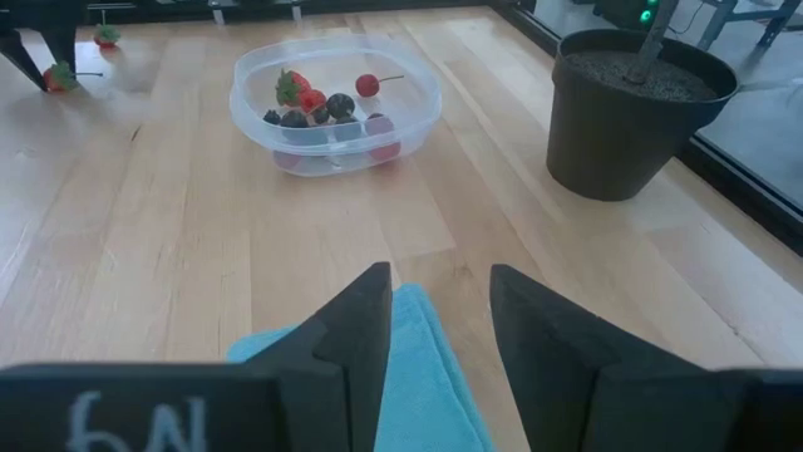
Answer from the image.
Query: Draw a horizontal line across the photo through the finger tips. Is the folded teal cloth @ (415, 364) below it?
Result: Yes.
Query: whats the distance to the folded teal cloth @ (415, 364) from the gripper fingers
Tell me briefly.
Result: Measured at the fingertips, my distance to the folded teal cloth @ (415, 364) is 10 cm.
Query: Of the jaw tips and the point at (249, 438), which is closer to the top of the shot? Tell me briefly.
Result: The jaw tips are closer to the top edge than the point at (249, 438).
